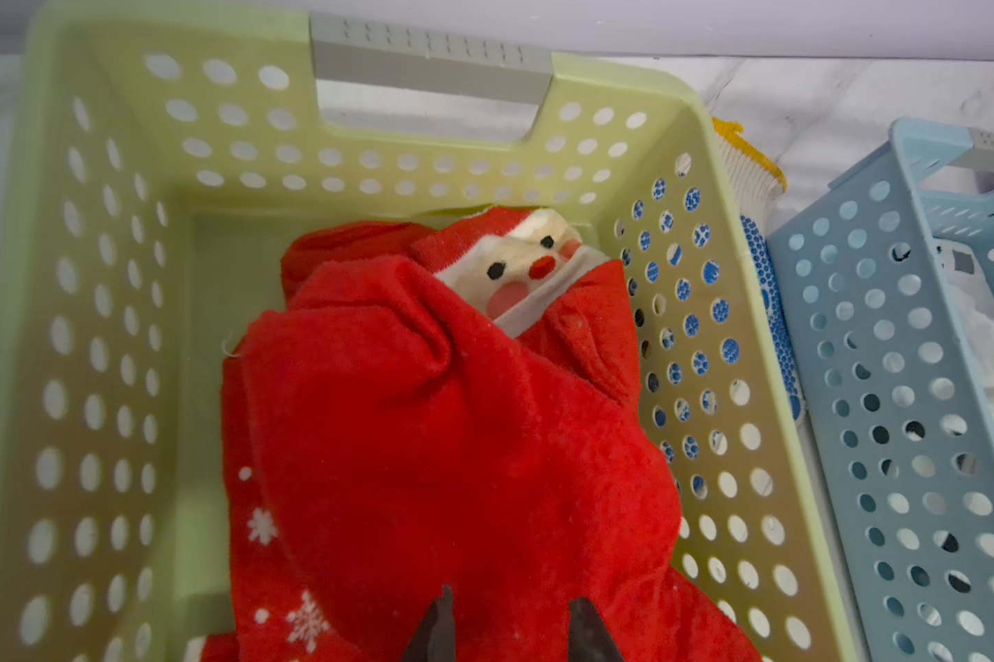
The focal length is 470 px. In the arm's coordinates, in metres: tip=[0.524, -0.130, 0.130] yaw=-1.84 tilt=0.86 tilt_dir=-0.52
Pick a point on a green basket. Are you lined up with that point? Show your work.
Green basket: pixel (424, 51)
Going straight down, the gripper lands at: (491, 609)
Error right in the image ≈ -0.029 m
Error up in the image ≈ 0.153 m
Image right, in the arm's axes = (cos(yaw), sin(yaw)) = (cos(-1.84), sin(-1.84)) = (-0.266, -0.964)
Image up, in the arm's axes = (-sin(yaw), cos(yaw)) = (0.964, -0.266)
Move = error right × image right + error up × image up = -0.029 × (-0.266, -0.964) + 0.153 × (0.964, -0.266) = (0.155, -0.013) m
Target = tip + move = (0.524, -0.130) + (0.155, -0.013) = (0.679, -0.143) m
Length of the move = √(0.155² + (-0.013)²) = 0.156 m
Lined up (within 0.02 m)? 0.156 ≥ 0.02, so no
